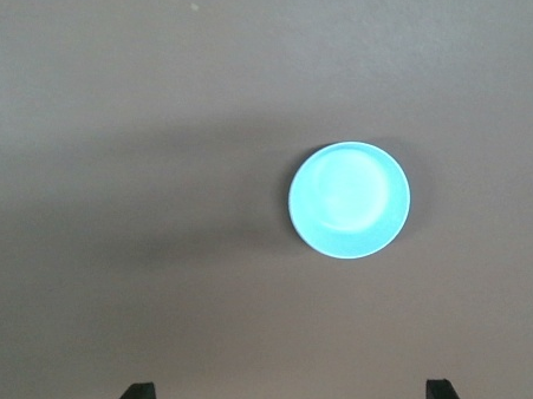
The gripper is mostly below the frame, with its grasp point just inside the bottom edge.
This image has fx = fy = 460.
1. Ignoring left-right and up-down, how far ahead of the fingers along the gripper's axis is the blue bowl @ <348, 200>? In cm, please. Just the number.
34.6
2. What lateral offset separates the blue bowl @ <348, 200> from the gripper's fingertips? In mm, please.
right 42
